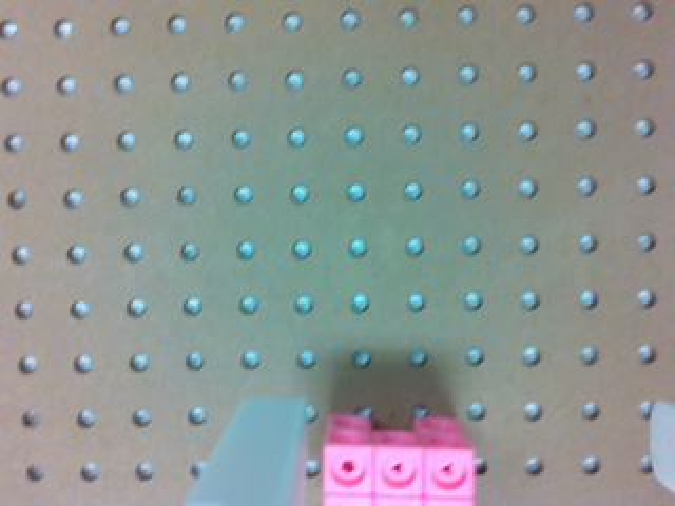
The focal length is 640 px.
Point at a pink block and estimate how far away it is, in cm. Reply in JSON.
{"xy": [399, 456], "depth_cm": 25.4}
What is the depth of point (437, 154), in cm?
28.5
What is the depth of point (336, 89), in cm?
28.5
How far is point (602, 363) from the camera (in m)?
0.289
